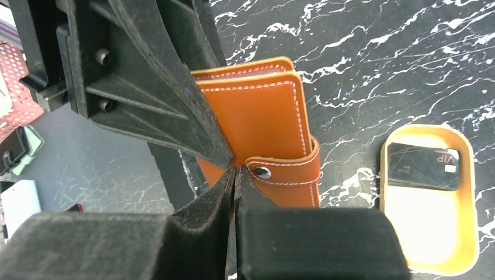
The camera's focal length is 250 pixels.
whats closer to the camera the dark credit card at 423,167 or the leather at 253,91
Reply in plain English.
For the dark credit card at 423,167 versus the leather at 253,91, closer to the camera is the leather.

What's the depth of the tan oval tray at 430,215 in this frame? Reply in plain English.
Along the camera's viewing axis, the tan oval tray at 430,215 is 35.1 cm out.

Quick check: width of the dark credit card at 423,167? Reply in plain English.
The real width of the dark credit card at 423,167 is roughly 5.7 cm.

